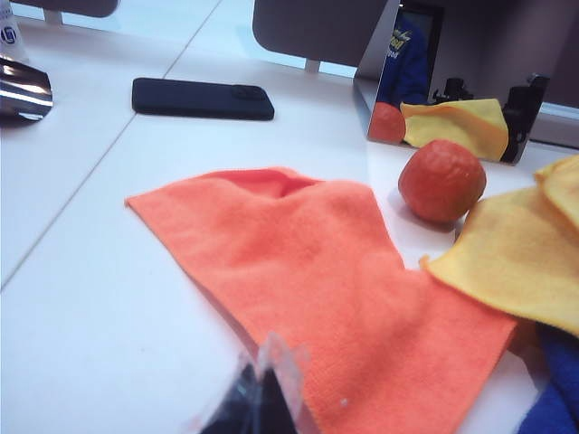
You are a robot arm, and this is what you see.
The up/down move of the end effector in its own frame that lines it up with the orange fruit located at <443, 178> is 0.058 meters down.
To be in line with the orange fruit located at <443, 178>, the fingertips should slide 0.129 meters right.
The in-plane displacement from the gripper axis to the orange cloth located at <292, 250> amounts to 0.005 meters right and 0.071 meters down.
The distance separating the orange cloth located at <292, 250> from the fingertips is 0.176 meters.
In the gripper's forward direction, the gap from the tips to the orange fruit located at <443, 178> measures 0.252 meters.
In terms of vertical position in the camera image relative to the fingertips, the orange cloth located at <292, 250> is further up.
